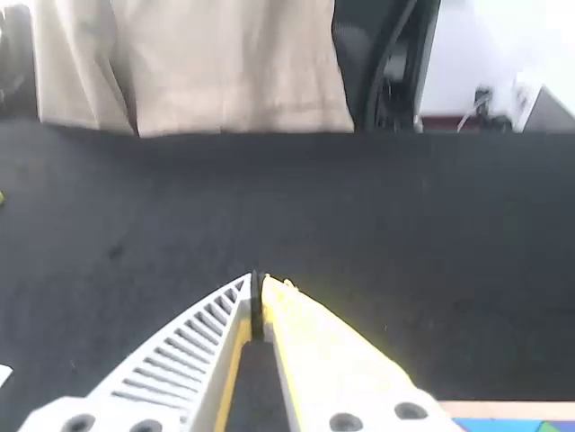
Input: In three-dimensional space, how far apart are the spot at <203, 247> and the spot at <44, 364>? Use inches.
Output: 5.7
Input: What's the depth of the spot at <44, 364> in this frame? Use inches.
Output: 11.3
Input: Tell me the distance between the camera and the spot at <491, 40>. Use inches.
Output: 40.7
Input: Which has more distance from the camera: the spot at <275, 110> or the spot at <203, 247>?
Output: spot at <275, 110>
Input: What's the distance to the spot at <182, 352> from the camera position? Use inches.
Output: 3.7
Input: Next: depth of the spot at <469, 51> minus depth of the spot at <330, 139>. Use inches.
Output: 22.7
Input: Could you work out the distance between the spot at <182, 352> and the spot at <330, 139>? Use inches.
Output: 16.3
